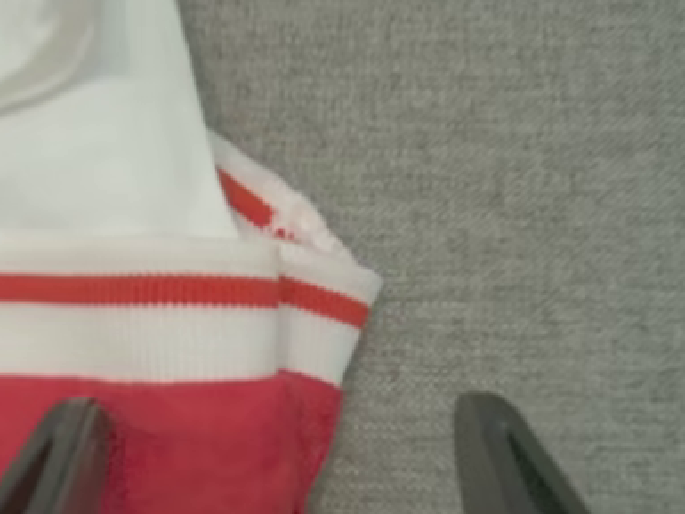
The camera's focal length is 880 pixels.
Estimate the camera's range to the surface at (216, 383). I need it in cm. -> 10.6 centimeters
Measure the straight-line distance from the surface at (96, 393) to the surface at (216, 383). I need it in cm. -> 1.6 centimeters
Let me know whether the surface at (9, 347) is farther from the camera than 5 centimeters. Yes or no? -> yes
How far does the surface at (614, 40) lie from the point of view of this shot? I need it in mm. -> 146 millimeters
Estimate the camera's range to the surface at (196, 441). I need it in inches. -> 4.2 inches
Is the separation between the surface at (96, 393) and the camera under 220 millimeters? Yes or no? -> yes
